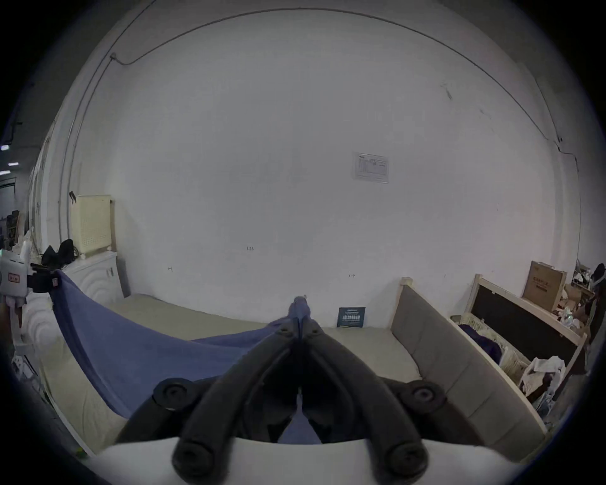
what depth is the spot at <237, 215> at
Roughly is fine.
39 in
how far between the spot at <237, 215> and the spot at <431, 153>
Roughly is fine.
50 in
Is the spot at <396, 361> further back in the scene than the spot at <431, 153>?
No
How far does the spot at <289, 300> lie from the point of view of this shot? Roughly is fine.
41 in
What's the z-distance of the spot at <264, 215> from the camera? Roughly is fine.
38 in
